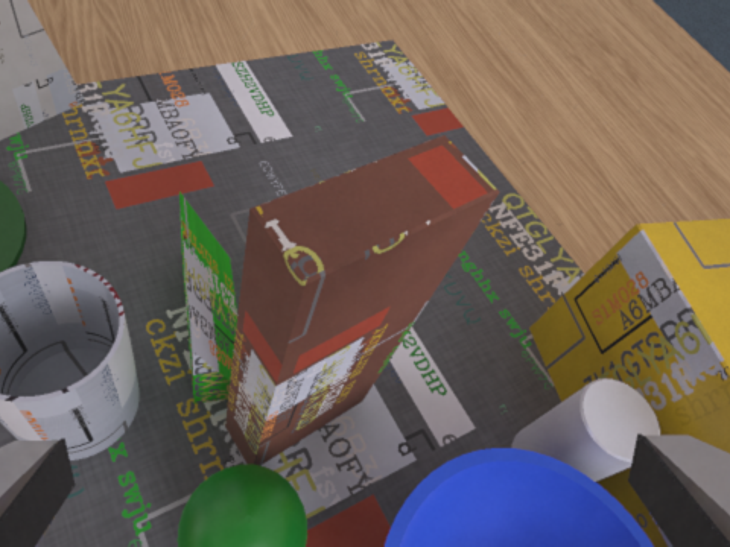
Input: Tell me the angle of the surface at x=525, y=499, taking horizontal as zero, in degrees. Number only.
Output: 57
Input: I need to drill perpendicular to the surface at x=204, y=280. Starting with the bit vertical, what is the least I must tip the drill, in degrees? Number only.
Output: 66
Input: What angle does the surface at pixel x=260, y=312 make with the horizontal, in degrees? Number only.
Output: 90
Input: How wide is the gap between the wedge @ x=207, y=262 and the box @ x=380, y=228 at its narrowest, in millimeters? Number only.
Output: 7
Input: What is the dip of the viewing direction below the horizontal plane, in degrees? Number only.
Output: 53
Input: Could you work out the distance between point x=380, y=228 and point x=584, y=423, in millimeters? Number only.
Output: 129
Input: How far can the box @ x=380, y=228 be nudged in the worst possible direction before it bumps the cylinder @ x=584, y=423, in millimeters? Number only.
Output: 69
